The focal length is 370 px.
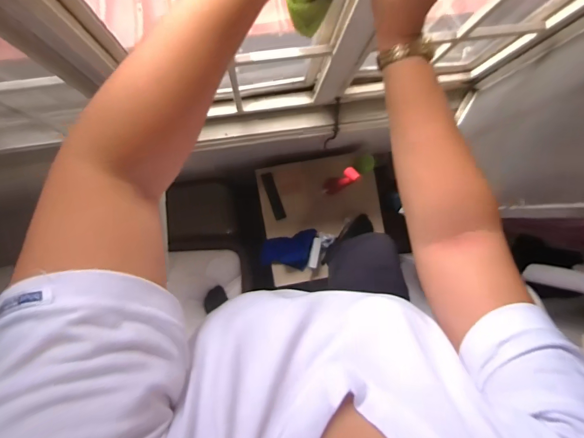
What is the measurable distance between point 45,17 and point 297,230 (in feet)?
3.091

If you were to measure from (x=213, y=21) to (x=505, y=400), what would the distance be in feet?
1.078

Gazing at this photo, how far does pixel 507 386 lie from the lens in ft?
0.814

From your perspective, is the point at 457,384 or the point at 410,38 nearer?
the point at 457,384

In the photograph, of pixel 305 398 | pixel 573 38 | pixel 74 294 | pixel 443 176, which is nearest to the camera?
pixel 74 294

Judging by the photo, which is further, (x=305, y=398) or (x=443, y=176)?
(x=443, y=176)

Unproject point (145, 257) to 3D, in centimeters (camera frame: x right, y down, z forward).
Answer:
(-10.3, 2.7, 25.8)

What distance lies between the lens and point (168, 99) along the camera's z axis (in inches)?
9.95

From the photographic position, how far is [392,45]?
367 mm

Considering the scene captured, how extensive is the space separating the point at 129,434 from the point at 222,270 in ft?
4.027

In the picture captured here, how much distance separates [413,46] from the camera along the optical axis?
0.363m

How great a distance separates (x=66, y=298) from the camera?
0.200m

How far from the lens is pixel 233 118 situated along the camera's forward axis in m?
0.865

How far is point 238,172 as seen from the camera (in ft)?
4.708

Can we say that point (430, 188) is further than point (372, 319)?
Yes

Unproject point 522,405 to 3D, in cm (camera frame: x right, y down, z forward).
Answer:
(14.8, 11.9, 23.6)

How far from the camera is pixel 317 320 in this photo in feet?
1.023

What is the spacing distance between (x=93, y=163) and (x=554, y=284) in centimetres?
131.8

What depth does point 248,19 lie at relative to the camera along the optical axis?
29.7cm

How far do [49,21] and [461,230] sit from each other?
1.572 ft

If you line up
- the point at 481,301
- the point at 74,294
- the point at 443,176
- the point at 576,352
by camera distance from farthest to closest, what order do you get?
the point at 443,176 → the point at 481,301 → the point at 576,352 → the point at 74,294

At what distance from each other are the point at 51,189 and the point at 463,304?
0.324 meters

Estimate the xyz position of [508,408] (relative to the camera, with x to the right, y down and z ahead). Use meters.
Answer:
(0.140, 0.123, 0.237)
